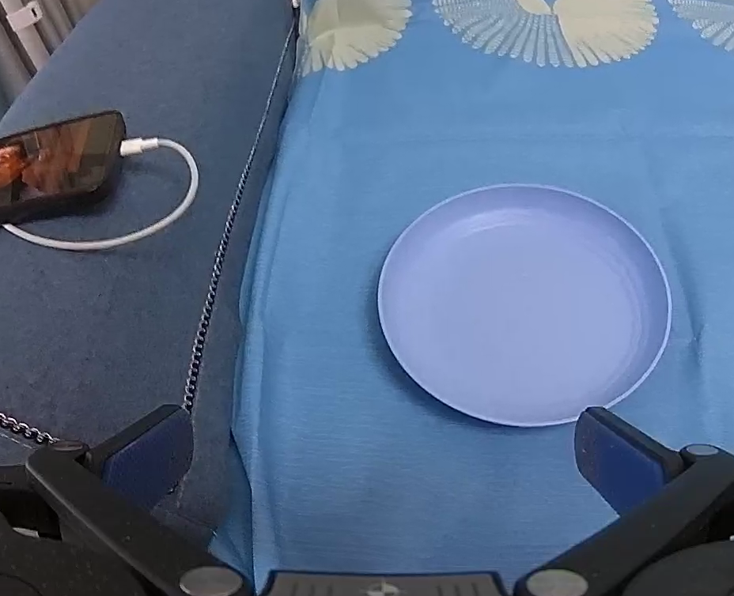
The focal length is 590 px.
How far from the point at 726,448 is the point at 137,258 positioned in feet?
1.249

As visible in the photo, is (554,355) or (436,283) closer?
(554,355)

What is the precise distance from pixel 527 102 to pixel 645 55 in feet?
0.554

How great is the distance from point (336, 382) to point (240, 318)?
0.084 m

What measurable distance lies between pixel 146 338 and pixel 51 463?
0.802 feet

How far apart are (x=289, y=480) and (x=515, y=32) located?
21.09 inches

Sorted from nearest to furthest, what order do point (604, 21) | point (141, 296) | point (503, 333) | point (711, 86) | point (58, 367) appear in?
point (58, 367)
point (141, 296)
point (503, 333)
point (711, 86)
point (604, 21)

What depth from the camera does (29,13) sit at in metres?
0.655

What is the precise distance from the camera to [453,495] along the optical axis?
33.7 centimetres

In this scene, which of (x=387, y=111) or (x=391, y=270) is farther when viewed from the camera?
(x=387, y=111)

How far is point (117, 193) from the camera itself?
32.2 cm

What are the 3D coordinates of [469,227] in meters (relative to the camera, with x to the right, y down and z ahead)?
(0.078, -0.054, 0.444)

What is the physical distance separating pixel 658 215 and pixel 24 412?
466mm

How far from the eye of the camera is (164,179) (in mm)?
341

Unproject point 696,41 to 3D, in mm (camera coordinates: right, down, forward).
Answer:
(386, -298, 562)

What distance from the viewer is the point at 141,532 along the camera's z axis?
2.81 inches

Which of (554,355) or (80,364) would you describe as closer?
(80,364)

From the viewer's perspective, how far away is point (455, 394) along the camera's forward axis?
0.371 meters

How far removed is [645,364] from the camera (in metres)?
0.343

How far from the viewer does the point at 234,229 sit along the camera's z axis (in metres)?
0.444

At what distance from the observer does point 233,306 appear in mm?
416

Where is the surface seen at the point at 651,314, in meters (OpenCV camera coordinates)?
(0.194, 0.013, 0.370)

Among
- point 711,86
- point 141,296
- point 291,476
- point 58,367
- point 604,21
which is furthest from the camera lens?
point 604,21
